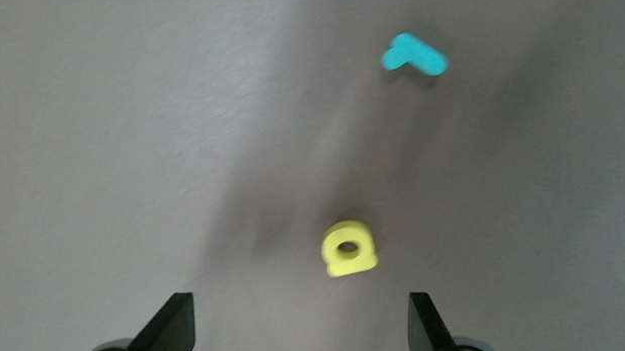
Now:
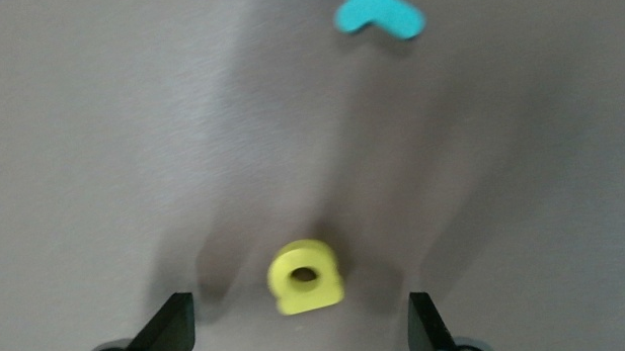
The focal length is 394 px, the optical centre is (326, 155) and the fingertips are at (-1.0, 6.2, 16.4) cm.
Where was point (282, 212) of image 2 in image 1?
[326, 194]
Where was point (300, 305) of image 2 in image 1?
[344, 270]
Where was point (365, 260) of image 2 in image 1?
[395, 238]
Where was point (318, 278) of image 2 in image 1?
[359, 249]
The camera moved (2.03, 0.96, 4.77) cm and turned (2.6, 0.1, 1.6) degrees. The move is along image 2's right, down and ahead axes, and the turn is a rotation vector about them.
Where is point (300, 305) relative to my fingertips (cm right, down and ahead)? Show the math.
Same point in image 1: (344, 270)
Lens distortion: small
Corrected for the turn = (344, 270) rotated by (-2.6, -0.1, -1.6) degrees = (347, 289)
Shift in x = 347 − 300 = 47 px
Pixels from centre = 347 − 326 = 21 px
Depth = (focal length × move right − pixels from centre × move ahead) ÷ shift = (394 × 2.03 − 21 × 4.77) ÷ 47 = (799.82 − 100.17) ÷ 47 = 699.65 ÷ 47 = 14.9 cm
Right of the camera = (x − centre x) × depth ÷ focal length = (300 − 326) × 14.9 ÷ 394 = -1.0 cm
Down from the camera = (y − centre y) × depth ÷ focal length = (305 − 155) × 14.9 ÷ 394 = 5.7 cm
Offset = (right, down, depth) − fingertips = (-1.0, 5.7, 14.9) − (-1.0, 6.2, 16.4) = (0.0, -0.5, -1.5) cm
Between the fingers? yes
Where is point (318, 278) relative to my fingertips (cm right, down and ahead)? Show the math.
Same point in image 1: (359, 249)
Lens distortion: small
Corrected for the turn = (359, 249) rotated by (-2.6, -0.1, -1.6) degrees = (362, 267)
Shift in x = 362 − 318 = 44 px
Pixels from centre = 362 − 326 = 36 px
Depth = (focal length × move right − pixels from centre × move ahead) ÷ shift = (394 × 2.03 − 36 × 4.77) ÷ 44 = (799.82 − 171.72) ÷ 44 = 628.1 ÷ 44 = 14.3 cm
Right of the camera = (x − centre x) × depth ÷ focal length = (318 − 326) × 14.3 ÷ 394 = -0.3 cm
Down from the camera = (y − centre y) × depth ÷ focal length = (278 − 155) × 14.3 ÷ 394 = 4.5 cm
Offset = (right, down, depth) − fingertips = (-0.3, 4.5, 14.3) − (-1.0, 6.2, 16.4) = (0.7, -1.7, -2.1) cm
Between the fingers? no
